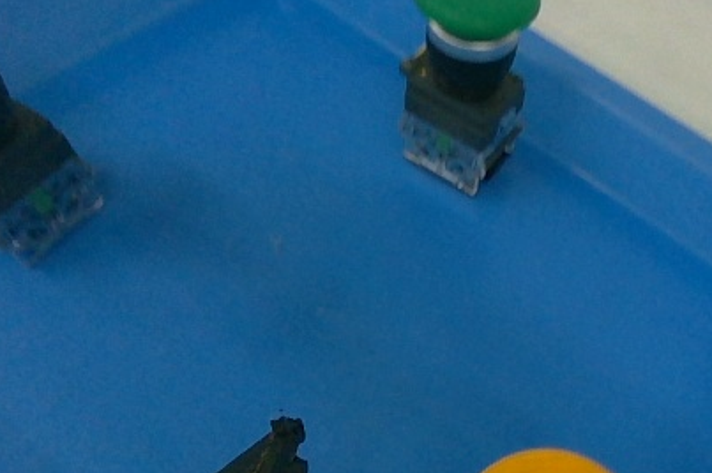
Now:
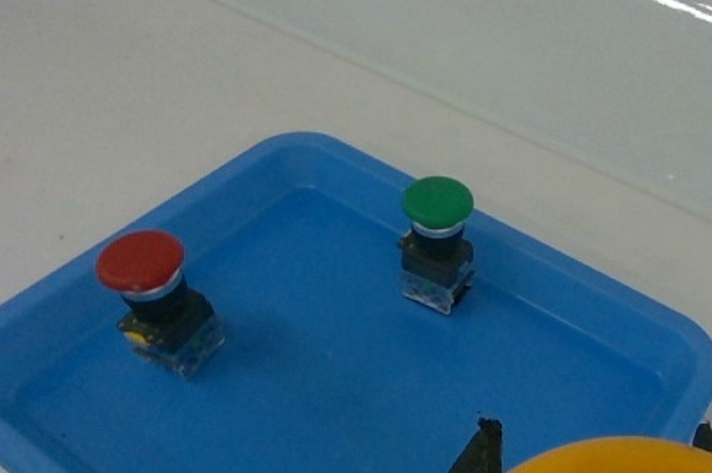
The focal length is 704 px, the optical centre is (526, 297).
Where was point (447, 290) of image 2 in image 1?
[477, 154]
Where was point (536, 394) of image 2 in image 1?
[606, 339]
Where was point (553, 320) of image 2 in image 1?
[637, 220]
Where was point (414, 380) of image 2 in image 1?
[411, 298]
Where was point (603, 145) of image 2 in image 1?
out of view
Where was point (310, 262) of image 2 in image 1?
[259, 88]
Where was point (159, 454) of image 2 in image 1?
out of view
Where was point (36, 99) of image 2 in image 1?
out of view
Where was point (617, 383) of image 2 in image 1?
out of view
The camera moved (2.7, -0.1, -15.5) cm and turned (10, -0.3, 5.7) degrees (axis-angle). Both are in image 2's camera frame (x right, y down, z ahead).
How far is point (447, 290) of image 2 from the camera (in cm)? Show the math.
Same point in image 1: (477, 154)
Lens distortion: small
Without the rotation = (477, 154) rotated by (-10, 0.3, -5.7) degrees = (474, 284)
Disparity in x = 474 - 447 = 27 px
Pixels from centre = 474 - 526 = -52 px
Depth = (focal length * move right - pixels from centre * move ahead) / disparity = (704 * 2.7 - (-52) * (-15.5)) / 27 = (1900.8 - 806) / 27 = 1094.8 / 27 = 40.5 cm
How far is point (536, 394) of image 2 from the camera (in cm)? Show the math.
Same point in image 1: (606, 339)
Lens distortion: small
Without the rotation = (606, 339) rotated by (-10, 0.3, -5.7) degrees = (622, 456)
Disparity in x = 622 - 536 = 86 px
Pixels from centre = 622 - 526 = 96 px
Depth = (focal length * move right - pixels from centre * move ahead) / disparity = (704 * 2.7 - 96 * (-15.5)) / 86 = (1900.8 - (-1488)) / 86 = 3388.8 / 86 = 39.4 cm
